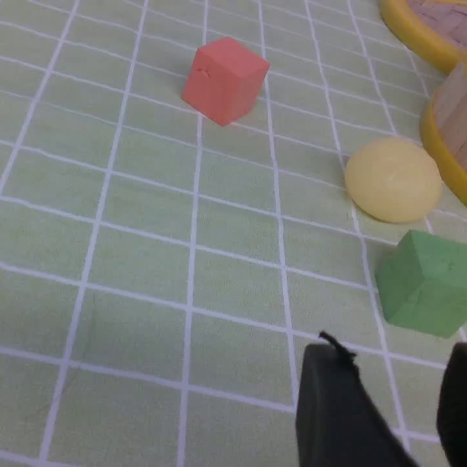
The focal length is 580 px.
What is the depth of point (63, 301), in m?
0.245
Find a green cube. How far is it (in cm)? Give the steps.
Location: (434, 290)
Endpoints: (419, 331), (446, 239)
Span in pixels = sqrt((446 - 419)**2 + (331 - 239)**2) = 96 px
Real span ~ 4.7 cm
Depth = focal length * real span / span in pixels = 580 * 4.7 / 96 = 28.4 cm
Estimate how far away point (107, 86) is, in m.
0.365
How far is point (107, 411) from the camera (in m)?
0.217
